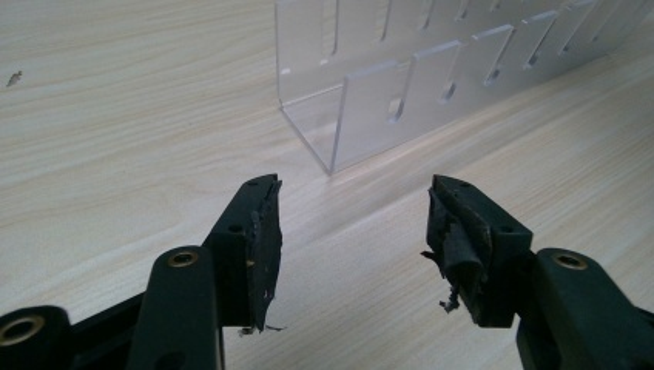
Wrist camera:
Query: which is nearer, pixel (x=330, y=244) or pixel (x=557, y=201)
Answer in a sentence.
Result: That would be pixel (x=330, y=244).
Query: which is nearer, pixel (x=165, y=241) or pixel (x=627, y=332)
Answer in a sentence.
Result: That would be pixel (x=627, y=332).
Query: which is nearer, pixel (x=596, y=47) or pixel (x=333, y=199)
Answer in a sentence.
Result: That would be pixel (x=333, y=199).
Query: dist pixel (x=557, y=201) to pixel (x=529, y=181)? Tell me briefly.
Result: Approximately 0.019 meters.
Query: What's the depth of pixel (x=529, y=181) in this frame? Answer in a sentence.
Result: The depth is 0.204 meters.
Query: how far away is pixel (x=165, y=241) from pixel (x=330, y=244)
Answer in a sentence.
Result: That's roughly 0.081 meters.
